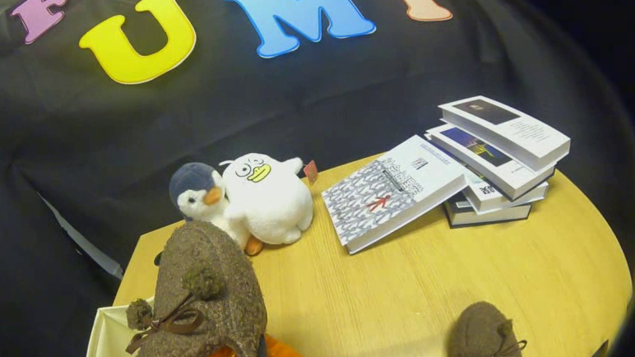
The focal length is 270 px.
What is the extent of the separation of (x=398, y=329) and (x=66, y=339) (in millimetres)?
971

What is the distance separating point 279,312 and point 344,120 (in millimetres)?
622

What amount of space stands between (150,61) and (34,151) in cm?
53.4

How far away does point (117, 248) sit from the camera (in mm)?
782

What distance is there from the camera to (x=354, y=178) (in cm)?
55.2

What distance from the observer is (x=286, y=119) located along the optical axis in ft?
2.478

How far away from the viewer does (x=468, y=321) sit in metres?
0.255

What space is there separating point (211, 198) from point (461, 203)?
42.9 cm

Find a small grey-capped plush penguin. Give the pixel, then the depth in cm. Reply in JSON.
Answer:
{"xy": [196, 190], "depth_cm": 41.0}

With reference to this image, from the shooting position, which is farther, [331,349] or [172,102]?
[172,102]

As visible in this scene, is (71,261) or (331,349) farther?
(71,261)

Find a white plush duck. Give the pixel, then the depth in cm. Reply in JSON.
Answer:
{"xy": [268, 198], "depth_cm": 45.9}

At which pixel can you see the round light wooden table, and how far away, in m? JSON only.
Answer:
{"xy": [377, 297], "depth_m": 0.358}

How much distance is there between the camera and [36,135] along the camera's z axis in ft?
1.662

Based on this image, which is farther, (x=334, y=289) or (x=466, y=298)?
(x=334, y=289)

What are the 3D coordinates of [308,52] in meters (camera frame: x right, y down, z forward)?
(0.001, -0.406, 0.678)

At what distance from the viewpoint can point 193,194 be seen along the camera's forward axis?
1.336 ft

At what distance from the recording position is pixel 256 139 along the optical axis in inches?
29.90

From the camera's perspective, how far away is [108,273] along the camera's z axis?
75.7 centimetres

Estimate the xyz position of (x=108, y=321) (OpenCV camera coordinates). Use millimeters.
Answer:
(-266, 203, 222)
